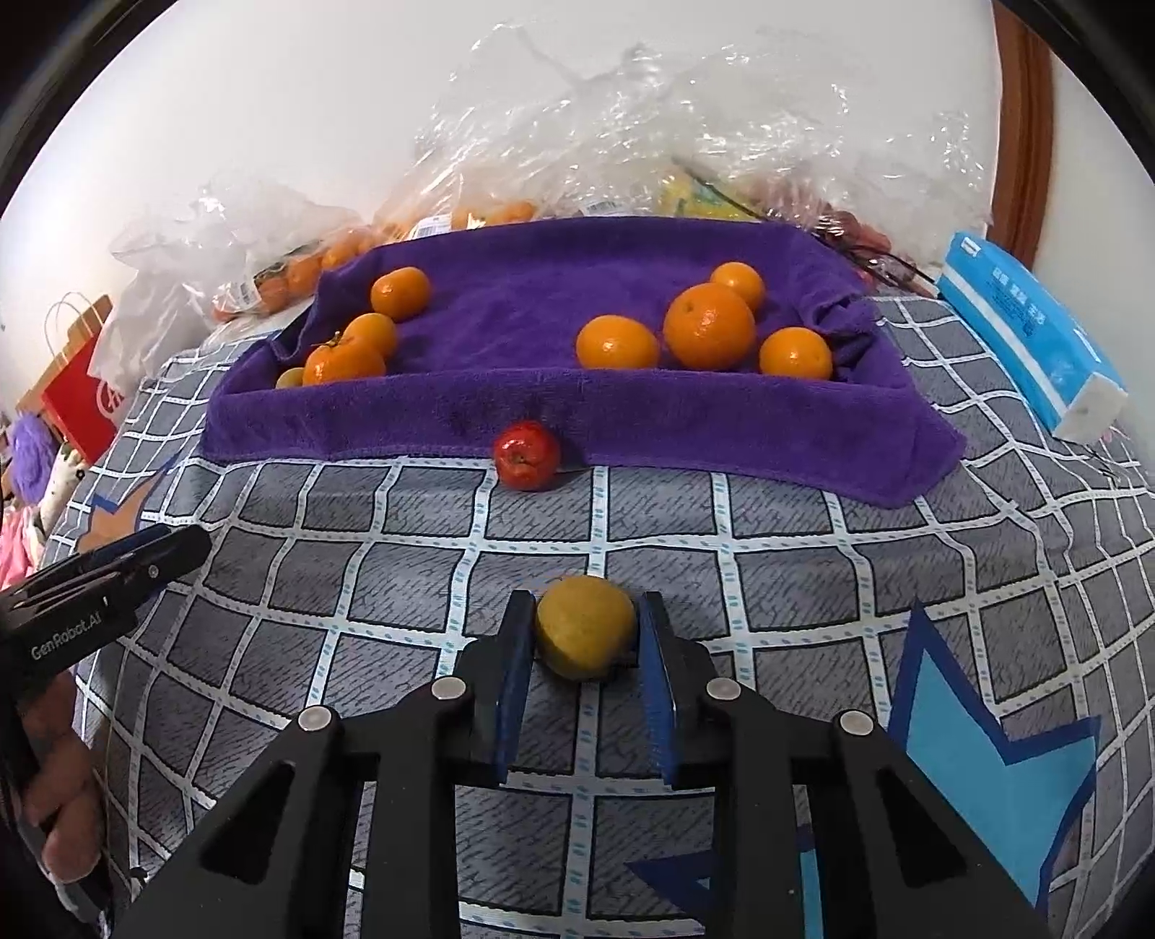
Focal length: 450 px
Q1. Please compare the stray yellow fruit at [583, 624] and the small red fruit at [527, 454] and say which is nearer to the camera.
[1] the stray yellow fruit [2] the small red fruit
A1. [1] the stray yellow fruit

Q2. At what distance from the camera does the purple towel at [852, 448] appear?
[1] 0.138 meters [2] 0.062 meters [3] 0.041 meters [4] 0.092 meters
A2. [1] 0.138 meters

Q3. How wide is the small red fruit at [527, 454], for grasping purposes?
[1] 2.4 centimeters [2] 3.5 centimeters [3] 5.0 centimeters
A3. [1] 2.4 centimeters

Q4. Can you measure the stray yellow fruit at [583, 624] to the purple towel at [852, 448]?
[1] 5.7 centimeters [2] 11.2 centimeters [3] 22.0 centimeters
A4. [2] 11.2 centimeters

